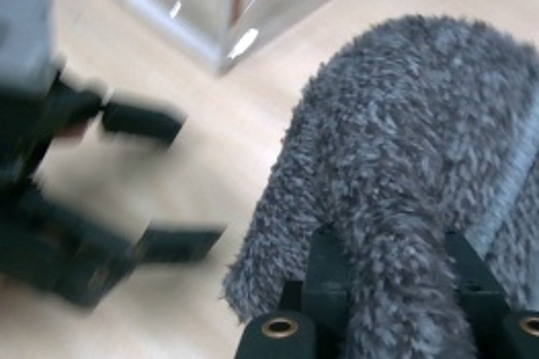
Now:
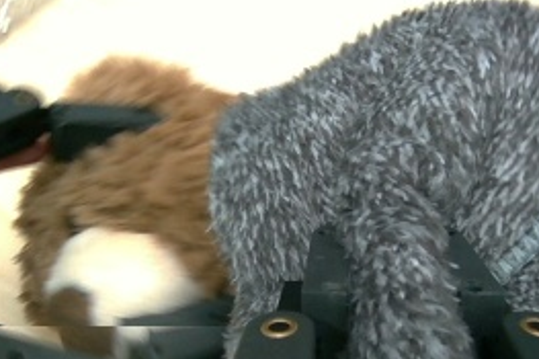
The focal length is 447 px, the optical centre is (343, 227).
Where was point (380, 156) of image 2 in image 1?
moved
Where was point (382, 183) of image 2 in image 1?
moved
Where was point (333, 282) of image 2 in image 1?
on the gripper
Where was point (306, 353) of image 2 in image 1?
on the gripper
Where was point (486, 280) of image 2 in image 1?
on the gripper
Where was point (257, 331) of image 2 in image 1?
on the gripper
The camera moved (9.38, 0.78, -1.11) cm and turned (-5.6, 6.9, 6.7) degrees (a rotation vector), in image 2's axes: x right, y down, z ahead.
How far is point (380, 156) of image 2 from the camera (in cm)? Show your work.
In image 1: it moved, so can't triangulate
Depth by eye: about 9.7 cm
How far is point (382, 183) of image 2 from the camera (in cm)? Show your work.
In image 1: it moved, so can't triangulate
Depth by eye: about 9.3 cm
